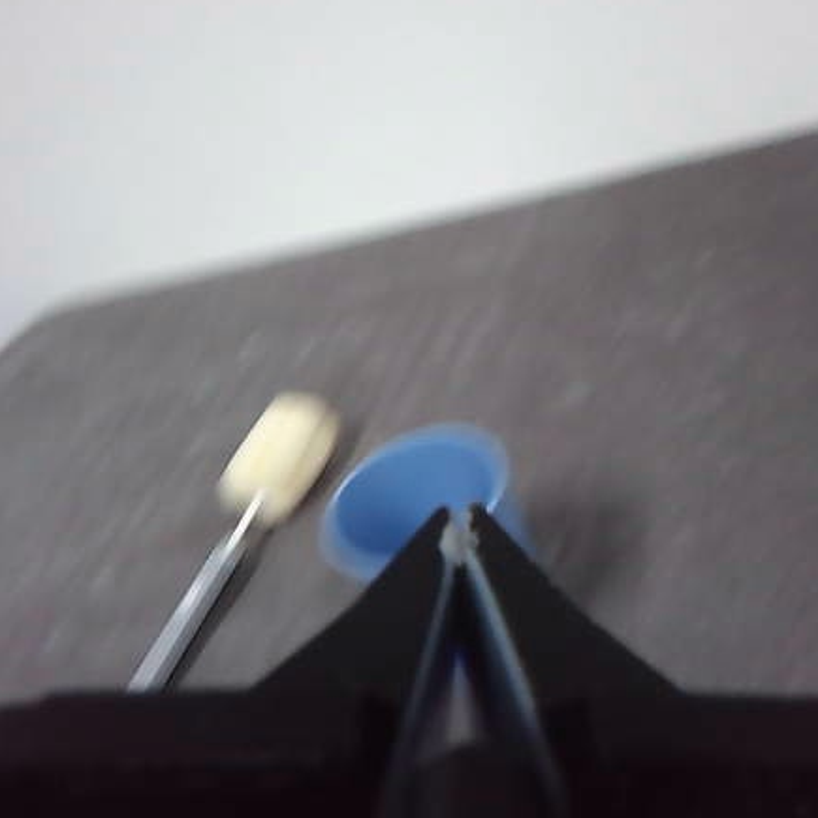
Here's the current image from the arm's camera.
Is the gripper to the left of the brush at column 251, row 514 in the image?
Nope.
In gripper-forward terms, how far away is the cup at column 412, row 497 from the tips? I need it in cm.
24.1 centimetres.
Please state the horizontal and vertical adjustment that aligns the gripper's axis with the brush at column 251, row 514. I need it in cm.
Left 13.4 centimetres / down 21.5 centimetres.
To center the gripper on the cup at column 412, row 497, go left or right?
Left.
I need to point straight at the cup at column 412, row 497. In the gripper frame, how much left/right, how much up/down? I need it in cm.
Left 2.2 centimetres / down 13.5 centimetres.
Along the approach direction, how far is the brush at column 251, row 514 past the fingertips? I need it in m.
0.358 metres.
